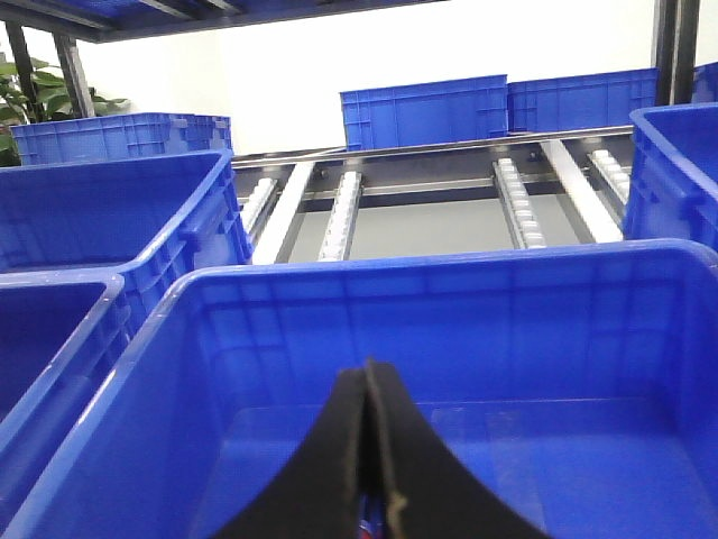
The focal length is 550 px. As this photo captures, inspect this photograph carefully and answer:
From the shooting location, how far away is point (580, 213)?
31.76 inches

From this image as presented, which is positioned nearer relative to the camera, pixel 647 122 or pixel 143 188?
pixel 647 122

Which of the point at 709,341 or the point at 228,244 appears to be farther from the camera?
the point at 228,244

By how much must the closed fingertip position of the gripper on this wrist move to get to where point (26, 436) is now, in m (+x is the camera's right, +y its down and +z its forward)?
(-0.212, 0.082, 0.237)

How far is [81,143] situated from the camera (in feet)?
4.973

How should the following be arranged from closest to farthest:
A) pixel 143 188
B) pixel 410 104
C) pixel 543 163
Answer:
pixel 143 188
pixel 543 163
pixel 410 104

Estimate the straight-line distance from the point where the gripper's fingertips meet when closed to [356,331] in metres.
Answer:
0.382

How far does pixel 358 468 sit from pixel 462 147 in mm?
1064

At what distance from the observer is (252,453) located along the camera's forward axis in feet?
1.670

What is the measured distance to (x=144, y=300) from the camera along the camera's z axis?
523mm

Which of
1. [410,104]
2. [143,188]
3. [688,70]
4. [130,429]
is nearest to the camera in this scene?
[130,429]

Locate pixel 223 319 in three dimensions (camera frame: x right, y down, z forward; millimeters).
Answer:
(-119, 57, 501)

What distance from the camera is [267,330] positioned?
0.505m

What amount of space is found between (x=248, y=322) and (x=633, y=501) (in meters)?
0.345

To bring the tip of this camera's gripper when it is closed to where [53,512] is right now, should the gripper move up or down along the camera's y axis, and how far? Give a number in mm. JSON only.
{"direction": "down", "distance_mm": 105}

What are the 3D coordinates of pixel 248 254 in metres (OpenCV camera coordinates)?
(-0.156, -0.003, 0.803)

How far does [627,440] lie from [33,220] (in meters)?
0.847

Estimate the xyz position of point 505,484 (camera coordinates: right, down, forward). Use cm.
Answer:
(12.3, 18.7, 45.7)

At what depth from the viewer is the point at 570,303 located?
1.519 ft

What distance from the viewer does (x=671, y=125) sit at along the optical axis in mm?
711

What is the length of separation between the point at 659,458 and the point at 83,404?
455 mm

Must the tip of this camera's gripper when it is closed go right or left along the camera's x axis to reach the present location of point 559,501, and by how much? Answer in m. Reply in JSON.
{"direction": "right", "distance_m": 0.157}

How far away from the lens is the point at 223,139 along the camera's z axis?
192.8cm

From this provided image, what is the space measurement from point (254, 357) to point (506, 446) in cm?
24.1

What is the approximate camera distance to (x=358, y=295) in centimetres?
47.7

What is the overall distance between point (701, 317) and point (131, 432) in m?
0.418

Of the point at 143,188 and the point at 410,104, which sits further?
the point at 410,104
